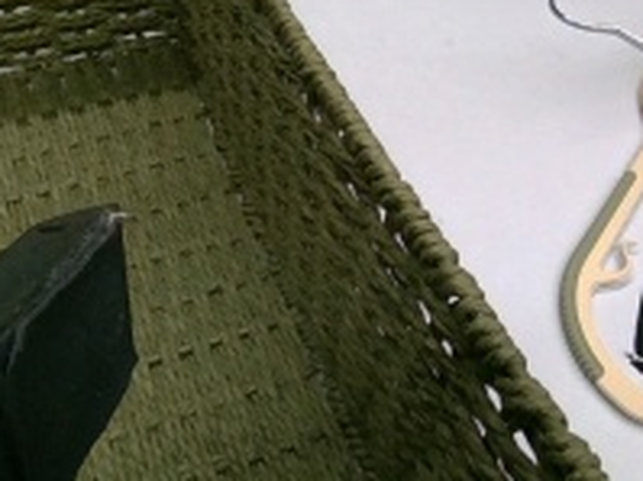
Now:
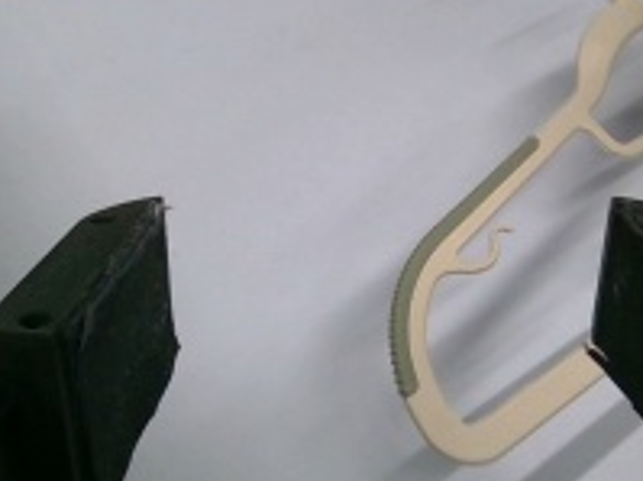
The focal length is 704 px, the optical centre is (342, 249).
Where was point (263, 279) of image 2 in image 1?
[521, 260]
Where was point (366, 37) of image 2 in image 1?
[620, 58]
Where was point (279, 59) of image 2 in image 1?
[537, 65]
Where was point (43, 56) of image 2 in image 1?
[321, 24]
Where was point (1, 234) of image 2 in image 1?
hidden
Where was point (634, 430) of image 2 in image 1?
out of view
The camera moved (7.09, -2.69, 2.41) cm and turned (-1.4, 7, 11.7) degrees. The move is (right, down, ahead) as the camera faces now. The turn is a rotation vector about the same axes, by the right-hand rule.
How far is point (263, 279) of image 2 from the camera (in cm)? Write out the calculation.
In image 1: (521, 260)
Lens distortion: small
With the camera's turn undone = (521, 260) rotated by (1.4, -7, -11.7) degrees = (429, 216)
Shift in x = 429 - 263 = 166 px
Pixels from centre = 429 - 342 = 87 px
Depth = (focal length * move right - pixels from centre * move ahead) / shift = (704 * 7.09 - 87 * 2.41) / 166 = (4991.36 - 209.67) / 166 = 4781.69 / 166 = 28.8 cm
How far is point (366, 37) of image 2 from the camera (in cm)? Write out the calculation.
In image 1: (620, 58)
Lens distortion: small
With the camera's turn undone = (620, 58) rotated by (1.4, -7, -11.7) degrees = (483, 4)
Shift in x = 483 - 366 = 117 px
Pixels from centre = 483 - 342 = 141 px
Depth = (focal length * move right - pixels from centre * move ahead) / shift = (704 * 7.09 - 141 * 2.41) / 117 = (4991.36 - 339.81) / 117 = 4651.55 / 117 = 39.8 cm
